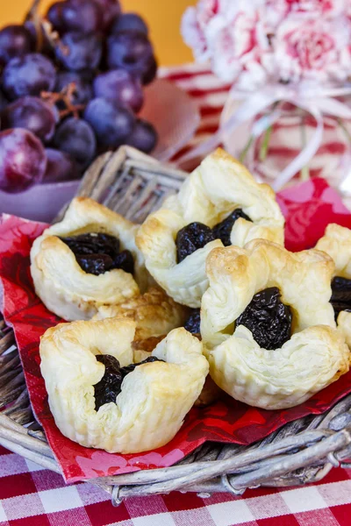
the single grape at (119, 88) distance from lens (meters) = 0.585
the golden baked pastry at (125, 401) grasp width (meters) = 0.057
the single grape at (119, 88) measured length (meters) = 0.027
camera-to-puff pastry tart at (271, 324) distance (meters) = 0.422
